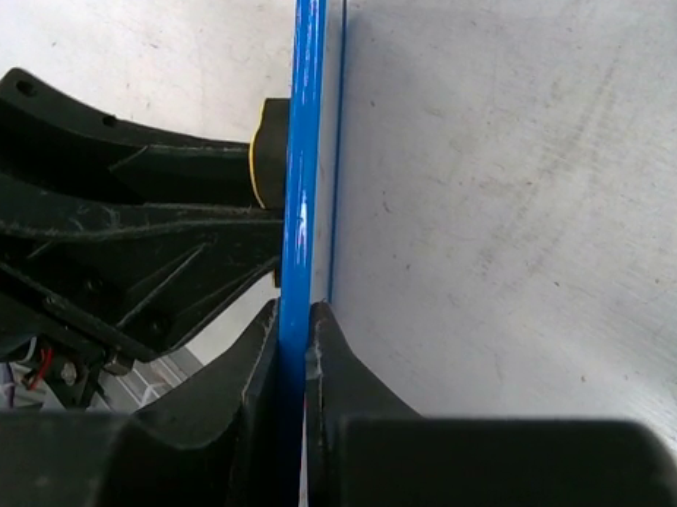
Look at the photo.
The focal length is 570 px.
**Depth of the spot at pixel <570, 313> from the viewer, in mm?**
about 245 mm

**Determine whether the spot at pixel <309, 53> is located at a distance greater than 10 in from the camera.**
no

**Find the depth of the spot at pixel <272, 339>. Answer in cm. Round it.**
about 11 cm

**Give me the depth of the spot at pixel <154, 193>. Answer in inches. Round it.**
about 9 in

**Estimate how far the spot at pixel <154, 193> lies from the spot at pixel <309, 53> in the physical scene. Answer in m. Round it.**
about 0.14 m

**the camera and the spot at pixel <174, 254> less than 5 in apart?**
no

